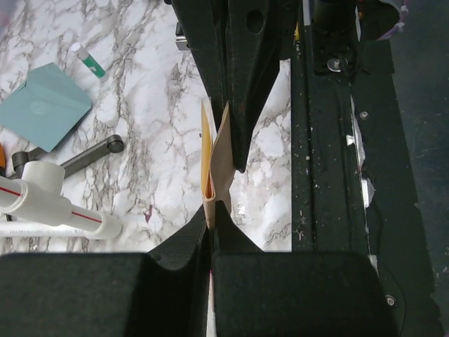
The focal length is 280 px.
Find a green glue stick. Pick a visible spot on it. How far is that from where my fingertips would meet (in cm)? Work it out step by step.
Where the fingertips would meet: pixel (214, 206), depth ≈ 14.9 cm
Green glue stick: pixel (77, 47), depth ≈ 46.7 cm
Forward = object depth − fingertip depth = 46.7 − 14.9 = 31.8 cm
Right of the fingertips ≈ -25.0 cm
Down from the fingertips ≈ -23.3 cm
Total distance = √(forward² + right² + down²) = √(31.8² + (-25.0)² + (-23.3)²) = 46.7 cm
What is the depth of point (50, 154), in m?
0.498
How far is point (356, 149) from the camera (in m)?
0.375
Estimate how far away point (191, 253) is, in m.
0.079
